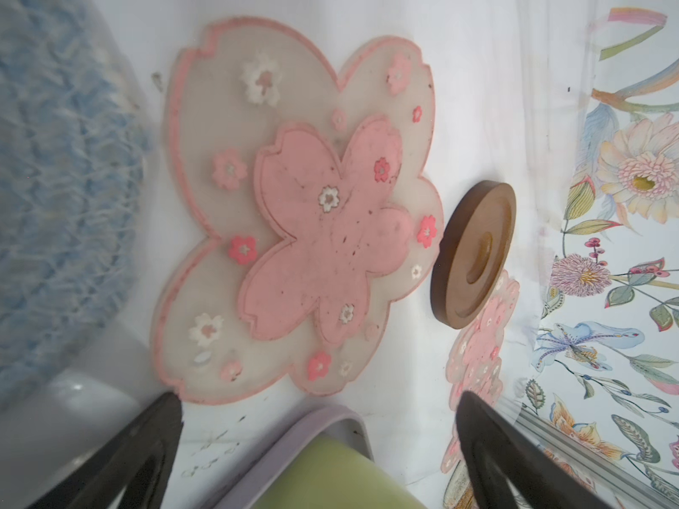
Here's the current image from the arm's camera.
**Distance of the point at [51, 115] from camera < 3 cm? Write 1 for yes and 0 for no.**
0

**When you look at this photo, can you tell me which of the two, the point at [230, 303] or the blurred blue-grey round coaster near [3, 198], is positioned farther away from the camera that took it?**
the point at [230, 303]

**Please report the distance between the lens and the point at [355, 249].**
13.5 cm

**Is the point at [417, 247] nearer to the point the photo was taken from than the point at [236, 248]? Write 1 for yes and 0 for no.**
0

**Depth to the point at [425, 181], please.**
16.0 cm

